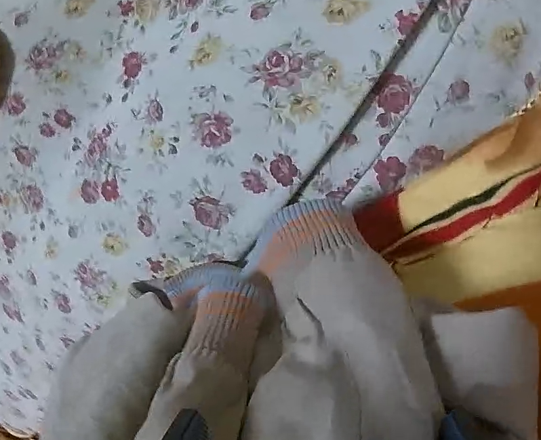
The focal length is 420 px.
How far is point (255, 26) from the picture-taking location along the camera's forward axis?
0.846ft

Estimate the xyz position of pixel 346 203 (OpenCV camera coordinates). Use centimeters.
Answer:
(5.0, -1.1, 27.4)

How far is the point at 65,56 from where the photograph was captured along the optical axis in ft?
1.034

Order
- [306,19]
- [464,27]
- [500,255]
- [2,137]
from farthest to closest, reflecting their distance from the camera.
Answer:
[2,137] > [306,19] > [464,27] > [500,255]

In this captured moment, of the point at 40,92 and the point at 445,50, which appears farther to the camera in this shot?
the point at 40,92

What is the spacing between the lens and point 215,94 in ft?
0.913

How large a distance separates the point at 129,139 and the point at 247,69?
11.4 cm

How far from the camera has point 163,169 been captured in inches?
12.08

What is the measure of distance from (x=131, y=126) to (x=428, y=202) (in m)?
0.228

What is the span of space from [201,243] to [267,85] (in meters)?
0.125

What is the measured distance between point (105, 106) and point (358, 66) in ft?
0.704

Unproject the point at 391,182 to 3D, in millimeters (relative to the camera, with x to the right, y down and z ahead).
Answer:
(77, -26, 261)

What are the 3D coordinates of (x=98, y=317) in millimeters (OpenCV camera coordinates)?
(-172, 89, 381)

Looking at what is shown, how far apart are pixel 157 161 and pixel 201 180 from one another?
42 millimetres

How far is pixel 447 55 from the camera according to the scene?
0.720 feet

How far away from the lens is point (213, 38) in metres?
0.274

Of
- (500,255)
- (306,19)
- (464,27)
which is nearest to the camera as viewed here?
(500,255)

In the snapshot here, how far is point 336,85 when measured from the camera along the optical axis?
244 millimetres

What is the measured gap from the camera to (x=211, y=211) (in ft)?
0.985

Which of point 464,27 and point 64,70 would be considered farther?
point 64,70

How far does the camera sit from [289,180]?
0.272 metres

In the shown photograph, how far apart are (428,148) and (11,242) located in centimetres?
43.2

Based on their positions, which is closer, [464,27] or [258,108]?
[464,27]
